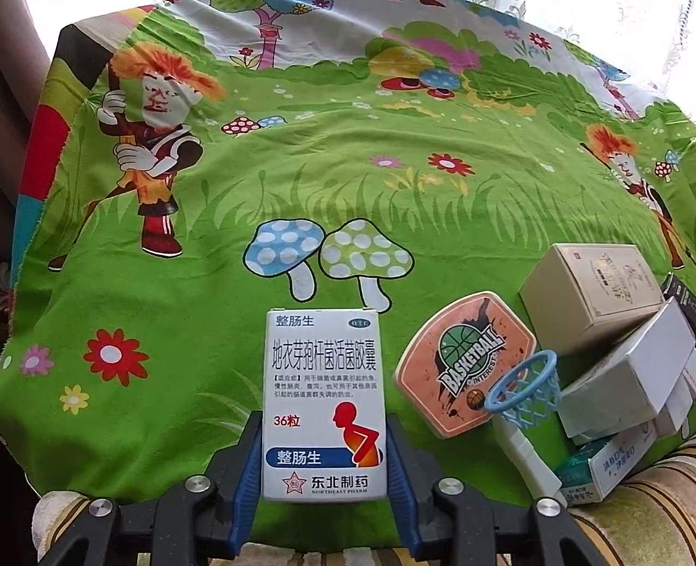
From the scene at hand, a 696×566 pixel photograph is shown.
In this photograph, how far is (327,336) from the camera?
0.375ft

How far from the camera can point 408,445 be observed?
9.2 cm

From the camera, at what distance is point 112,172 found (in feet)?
0.71

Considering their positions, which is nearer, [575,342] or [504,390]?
[504,390]

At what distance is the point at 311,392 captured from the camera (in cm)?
10.4

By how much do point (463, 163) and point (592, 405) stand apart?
0.752 ft

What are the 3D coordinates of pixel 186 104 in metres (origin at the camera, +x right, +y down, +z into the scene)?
(-0.149, -0.179, 0.268)

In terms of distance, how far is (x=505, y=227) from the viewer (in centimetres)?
24.1

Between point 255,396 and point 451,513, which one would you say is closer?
point 451,513

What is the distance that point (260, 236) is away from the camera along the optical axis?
0.678ft

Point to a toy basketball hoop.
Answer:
[471,370]

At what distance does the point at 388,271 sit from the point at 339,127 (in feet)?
0.59

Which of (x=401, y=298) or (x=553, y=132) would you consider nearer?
(x=401, y=298)

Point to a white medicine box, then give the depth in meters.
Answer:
[325,405], 0.102 meters

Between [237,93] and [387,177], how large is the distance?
0.662ft

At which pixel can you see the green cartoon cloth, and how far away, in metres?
[383, 199], 0.242 metres

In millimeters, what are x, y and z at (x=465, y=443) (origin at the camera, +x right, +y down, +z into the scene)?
(61, 78, 149)

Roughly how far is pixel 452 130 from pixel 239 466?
0.35 meters

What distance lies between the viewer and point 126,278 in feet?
0.54

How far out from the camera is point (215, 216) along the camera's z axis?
0.22 meters
